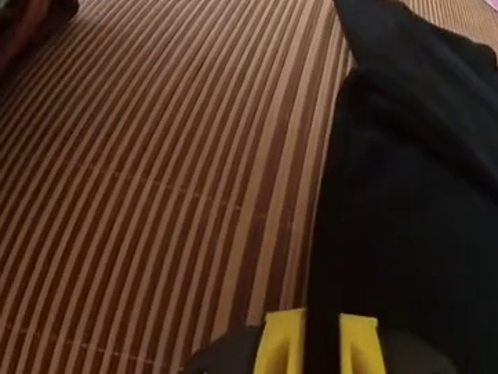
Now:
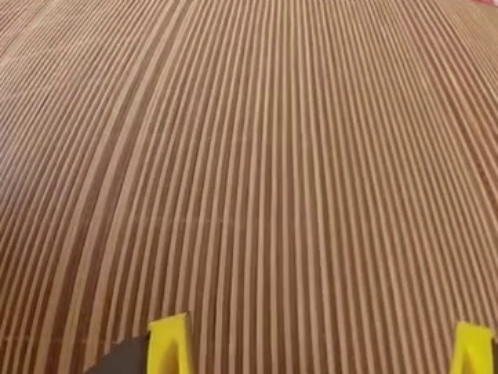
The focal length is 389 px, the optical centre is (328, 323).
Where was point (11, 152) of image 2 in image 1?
[181, 15]
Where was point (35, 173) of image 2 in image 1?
[214, 46]
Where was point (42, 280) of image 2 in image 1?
[230, 151]
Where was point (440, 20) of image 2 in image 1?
out of view
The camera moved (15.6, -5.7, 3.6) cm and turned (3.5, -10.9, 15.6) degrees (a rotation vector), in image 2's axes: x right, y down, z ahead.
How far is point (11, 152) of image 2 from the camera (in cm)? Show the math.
Same point in image 1: (181, 15)
Lens distortion: too large to triangulate
Depth: about 27.4 cm
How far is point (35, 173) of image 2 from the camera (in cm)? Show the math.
Same point in image 1: (214, 46)
Lens distortion: too large to triangulate
Depth: about 26.7 cm
